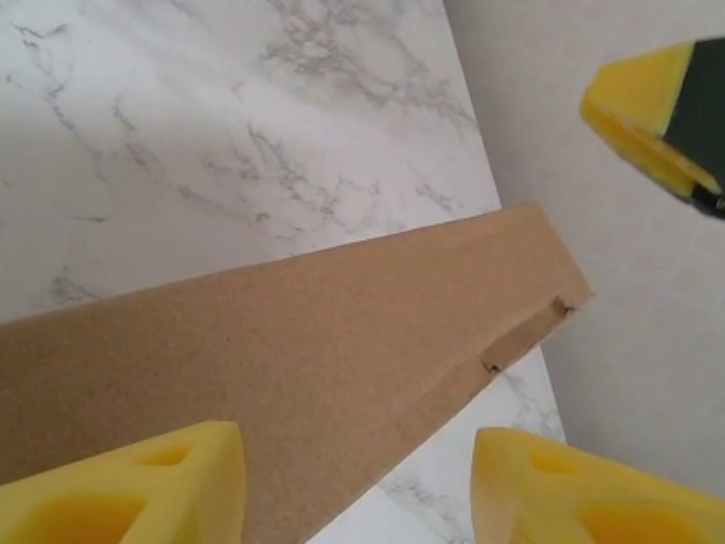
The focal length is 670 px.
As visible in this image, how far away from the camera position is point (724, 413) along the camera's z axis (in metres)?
0.68

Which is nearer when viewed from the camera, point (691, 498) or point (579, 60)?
point (691, 498)

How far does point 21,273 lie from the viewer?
0.877 feet

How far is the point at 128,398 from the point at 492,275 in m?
0.16

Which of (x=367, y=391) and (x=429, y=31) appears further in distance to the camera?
(x=429, y=31)

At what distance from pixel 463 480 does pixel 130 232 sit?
0.32 m

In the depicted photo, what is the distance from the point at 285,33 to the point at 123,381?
41.1cm

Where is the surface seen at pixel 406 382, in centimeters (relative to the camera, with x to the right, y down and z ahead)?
(1.3, 3.2, 19.7)

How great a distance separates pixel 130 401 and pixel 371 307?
0.08 m

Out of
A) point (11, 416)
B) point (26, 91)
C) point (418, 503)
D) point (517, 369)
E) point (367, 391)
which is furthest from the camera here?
point (517, 369)

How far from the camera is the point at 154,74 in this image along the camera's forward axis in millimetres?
363

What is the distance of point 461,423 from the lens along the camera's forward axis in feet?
1.75

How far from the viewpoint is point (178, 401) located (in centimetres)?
13.9

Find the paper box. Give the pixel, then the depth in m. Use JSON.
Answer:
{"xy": [236, 374], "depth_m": 0.153}

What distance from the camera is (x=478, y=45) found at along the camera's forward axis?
0.85m

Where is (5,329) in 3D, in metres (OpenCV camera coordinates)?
(-0.064, 0.010, 0.119)

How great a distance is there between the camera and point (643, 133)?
248mm

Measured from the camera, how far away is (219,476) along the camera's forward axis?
3.25 inches
